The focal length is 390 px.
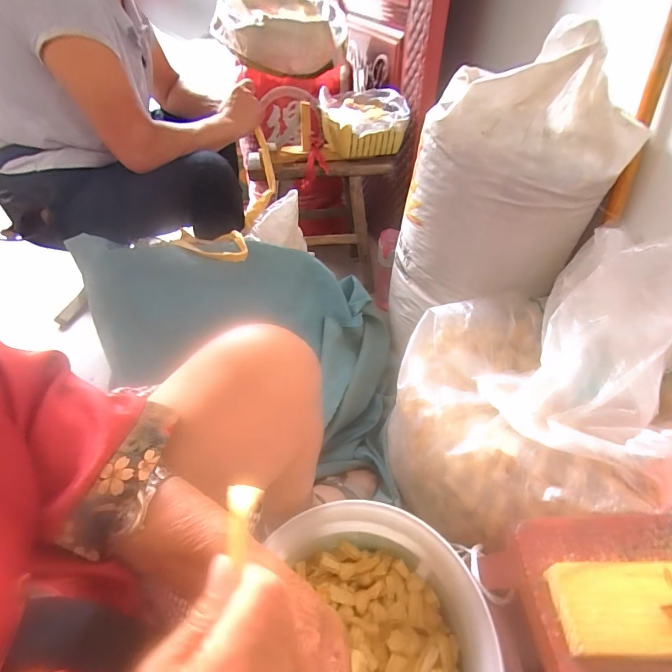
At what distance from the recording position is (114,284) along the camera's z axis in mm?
687

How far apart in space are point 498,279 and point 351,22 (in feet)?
3.215

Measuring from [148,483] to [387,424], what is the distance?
0.529 m

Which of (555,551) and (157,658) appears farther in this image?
(555,551)

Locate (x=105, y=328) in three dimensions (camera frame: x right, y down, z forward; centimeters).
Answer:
(-43.4, -1.5, 73.9)

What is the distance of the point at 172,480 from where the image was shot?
277 mm

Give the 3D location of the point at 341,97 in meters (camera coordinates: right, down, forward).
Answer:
(0.013, -0.591, 0.972)

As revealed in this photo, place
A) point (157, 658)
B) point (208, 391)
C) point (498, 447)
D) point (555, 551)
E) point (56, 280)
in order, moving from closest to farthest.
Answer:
point (157, 658)
point (555, 551)
point (208, 391)
point (498, 447)
point (56, 280)

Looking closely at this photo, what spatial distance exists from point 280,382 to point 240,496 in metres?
0.116

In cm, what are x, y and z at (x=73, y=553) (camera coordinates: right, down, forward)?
(-16.3, 13.5, 24.4)

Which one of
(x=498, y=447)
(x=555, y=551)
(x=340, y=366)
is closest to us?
(x=555, y=551)

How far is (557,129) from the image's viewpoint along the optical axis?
51.6 centimetres

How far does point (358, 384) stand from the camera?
2.639 feet

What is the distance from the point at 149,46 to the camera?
83.8cm

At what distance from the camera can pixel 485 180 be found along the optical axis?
527mm

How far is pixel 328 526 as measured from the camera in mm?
485

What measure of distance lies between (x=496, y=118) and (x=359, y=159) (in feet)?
1.615

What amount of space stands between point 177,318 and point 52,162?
14.97 inches

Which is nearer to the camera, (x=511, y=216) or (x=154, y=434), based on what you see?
(x=154, y=434)

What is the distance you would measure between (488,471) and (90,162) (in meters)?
0.868

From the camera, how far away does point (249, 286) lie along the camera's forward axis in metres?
0.695

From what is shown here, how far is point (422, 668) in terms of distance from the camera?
414mm

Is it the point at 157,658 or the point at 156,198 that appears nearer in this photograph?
the point at 157,658
